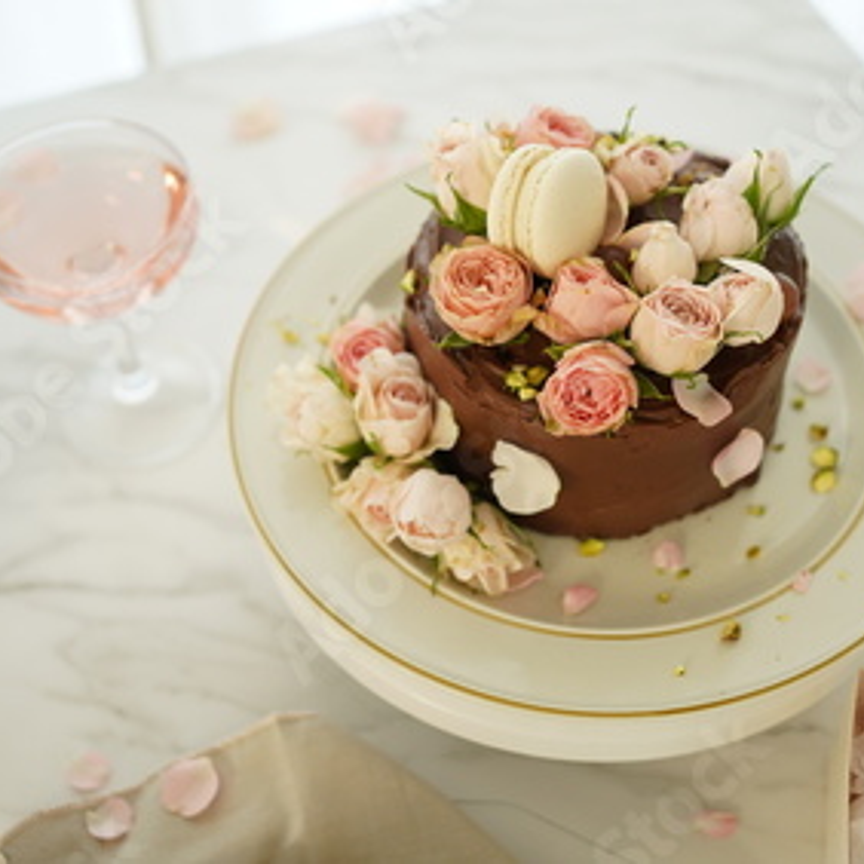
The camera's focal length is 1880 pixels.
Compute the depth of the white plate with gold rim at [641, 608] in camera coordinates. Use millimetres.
about 686 mm
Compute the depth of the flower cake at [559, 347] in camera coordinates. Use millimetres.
about 634 mm
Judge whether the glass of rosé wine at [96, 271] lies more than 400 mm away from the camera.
yes
